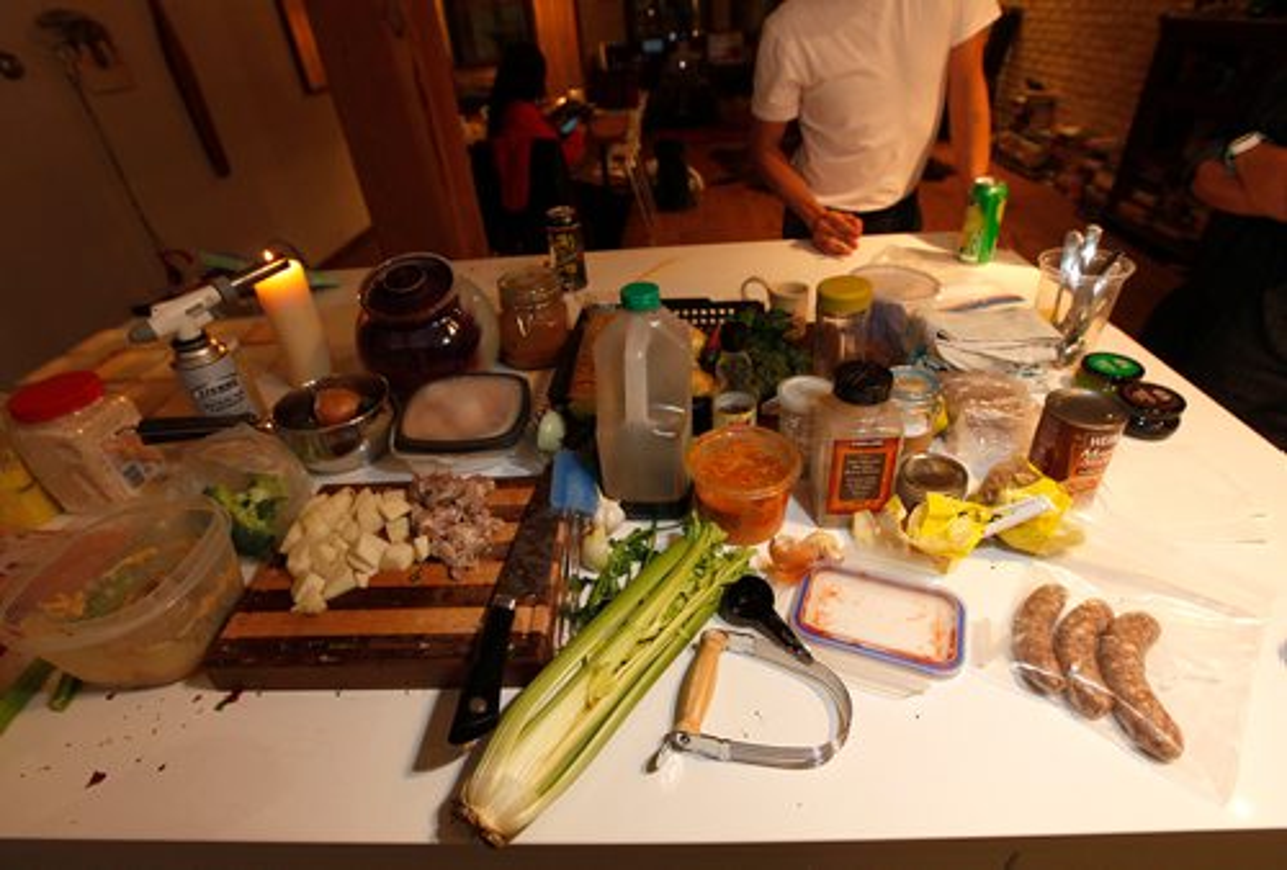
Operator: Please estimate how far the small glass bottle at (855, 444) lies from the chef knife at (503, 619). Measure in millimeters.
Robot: ~359 millimeters
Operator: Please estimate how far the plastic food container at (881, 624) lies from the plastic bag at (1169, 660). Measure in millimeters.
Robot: ~230 millimeters
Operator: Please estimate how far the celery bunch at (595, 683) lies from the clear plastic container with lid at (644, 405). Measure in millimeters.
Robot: ~275 millimeters
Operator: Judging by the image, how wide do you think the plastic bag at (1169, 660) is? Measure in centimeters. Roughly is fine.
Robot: ~21 centimeters
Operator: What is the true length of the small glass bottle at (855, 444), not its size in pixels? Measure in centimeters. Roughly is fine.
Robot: ~16 centimeters
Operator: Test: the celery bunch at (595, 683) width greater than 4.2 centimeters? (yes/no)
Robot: yes
